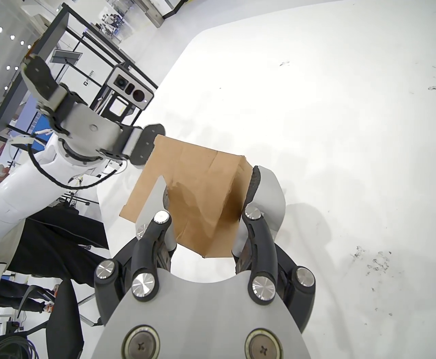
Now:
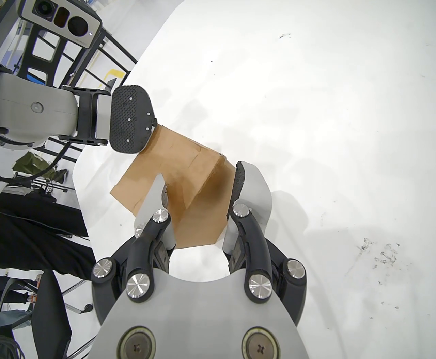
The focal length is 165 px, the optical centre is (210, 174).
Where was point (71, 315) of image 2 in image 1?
[84, 327]
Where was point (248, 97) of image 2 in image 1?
[253, 118]
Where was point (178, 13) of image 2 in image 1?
[194, 45]
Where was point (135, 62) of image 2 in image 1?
[156, 88]
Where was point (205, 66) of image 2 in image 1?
[216, 91]
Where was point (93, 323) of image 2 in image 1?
hidden
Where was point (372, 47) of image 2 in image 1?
[364, 69]
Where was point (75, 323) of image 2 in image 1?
[87, 334]
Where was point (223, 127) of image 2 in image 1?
[231, 145]
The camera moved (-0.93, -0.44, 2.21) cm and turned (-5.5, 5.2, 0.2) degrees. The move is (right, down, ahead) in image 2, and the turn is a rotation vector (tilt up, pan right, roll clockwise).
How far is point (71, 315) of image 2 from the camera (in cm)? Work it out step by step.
Match in image 1: (84, 327)
Lens distortion: too large to triangulate
Depth ≈ 124.5 cm
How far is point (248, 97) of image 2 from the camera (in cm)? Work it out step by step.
Match in image 1: (253, 118)
Lens distortion: small
Without the rotation = (253, 118) rotated by (5.5, -5.2, -0.2) degrees = (238, 101)
Parallax in x = 238 − 248 = -10 px
Pixels from centre = 238 − 210 = 28 px
Depth = (focal length × move right − pixels from centre × move ahead) / parallax = (165 × (-0.93) − 28 × 2.21) / (-10) = (-153.45 − 61.88) / (-10) = -215.33 / (-10) = 21.5 cm
